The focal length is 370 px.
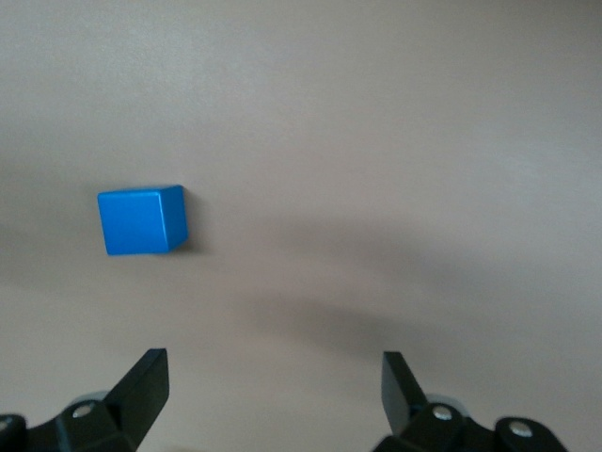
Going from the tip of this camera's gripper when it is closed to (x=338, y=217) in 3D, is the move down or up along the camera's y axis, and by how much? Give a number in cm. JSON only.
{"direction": "up", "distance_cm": 6.9}

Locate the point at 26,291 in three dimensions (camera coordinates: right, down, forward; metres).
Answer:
(-0.259, 0.060, 0.338)

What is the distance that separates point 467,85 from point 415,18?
69mm

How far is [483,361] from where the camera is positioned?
0.35 meters

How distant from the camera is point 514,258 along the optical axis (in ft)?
1.07

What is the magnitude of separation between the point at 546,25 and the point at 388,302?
26.4 centimetres

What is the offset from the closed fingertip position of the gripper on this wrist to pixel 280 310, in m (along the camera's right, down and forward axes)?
(-0.010, 0.017, 0.175)

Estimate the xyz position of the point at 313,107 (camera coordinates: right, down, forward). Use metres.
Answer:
(0.009, -0.100, 0.305)

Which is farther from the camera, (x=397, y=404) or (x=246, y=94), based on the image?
(x=246, y=94)

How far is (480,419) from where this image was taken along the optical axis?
1.182 feet

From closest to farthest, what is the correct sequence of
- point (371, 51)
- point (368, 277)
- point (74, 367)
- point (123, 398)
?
point (123, 398) < point (371, 51) < point (368, 277) < point (74, 367)

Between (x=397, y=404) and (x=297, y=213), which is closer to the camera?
(x=397, y=404)

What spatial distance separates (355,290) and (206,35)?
25.2cm

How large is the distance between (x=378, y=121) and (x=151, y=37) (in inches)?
7.82

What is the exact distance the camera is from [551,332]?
1.121ft

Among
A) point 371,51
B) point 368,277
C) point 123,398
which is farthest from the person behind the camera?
point 368,277

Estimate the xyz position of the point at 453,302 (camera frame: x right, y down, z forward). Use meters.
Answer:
(0.140, 0.070, 0.336)

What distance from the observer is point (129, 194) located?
26.5 cm

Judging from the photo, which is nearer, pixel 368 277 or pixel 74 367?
pixel 368 277

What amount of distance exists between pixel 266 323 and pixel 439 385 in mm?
180

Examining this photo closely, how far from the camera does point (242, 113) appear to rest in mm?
306

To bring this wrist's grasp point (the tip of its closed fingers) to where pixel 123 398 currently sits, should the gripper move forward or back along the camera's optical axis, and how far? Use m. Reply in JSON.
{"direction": "back", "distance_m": 0.051}

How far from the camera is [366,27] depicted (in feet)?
0.96

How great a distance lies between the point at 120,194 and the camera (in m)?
0.27

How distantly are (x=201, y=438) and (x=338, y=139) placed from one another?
325 mm

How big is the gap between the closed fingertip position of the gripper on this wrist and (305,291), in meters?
0.17

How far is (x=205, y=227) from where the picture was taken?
0.32 meters
